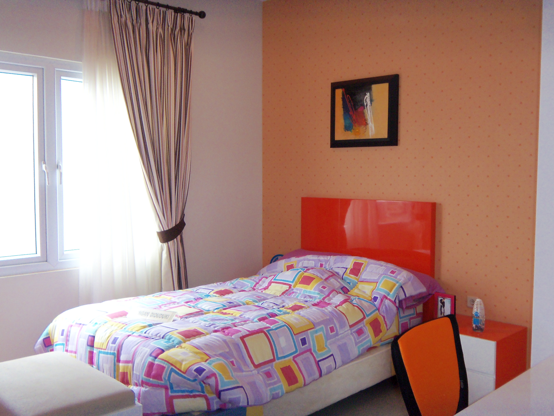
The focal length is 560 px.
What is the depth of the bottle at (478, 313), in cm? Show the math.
Endpoints: (478, 298), (478, 331)
True size: about 21.3 cm
Apparent size = 331 - 298 = 33 px
Depth = focal length * true size / apparent size = 560 * 21.3 / 33 = 361.5 cm
